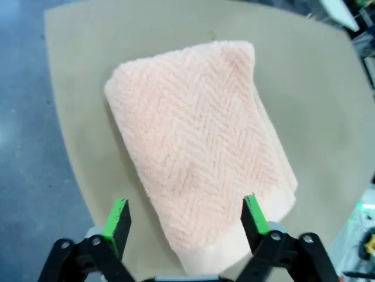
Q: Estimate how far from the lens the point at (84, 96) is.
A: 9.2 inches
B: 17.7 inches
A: A
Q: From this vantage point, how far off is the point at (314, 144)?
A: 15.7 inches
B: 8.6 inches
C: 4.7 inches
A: A
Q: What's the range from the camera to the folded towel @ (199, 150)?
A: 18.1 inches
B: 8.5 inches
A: B
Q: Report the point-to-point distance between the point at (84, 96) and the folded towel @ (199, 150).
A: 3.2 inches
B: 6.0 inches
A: B
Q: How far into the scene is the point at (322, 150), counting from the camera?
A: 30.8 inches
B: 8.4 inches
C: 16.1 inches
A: C
